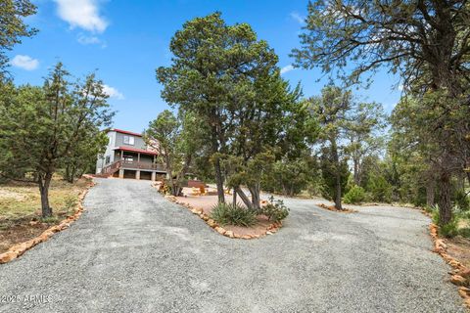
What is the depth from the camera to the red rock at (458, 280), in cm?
431.6
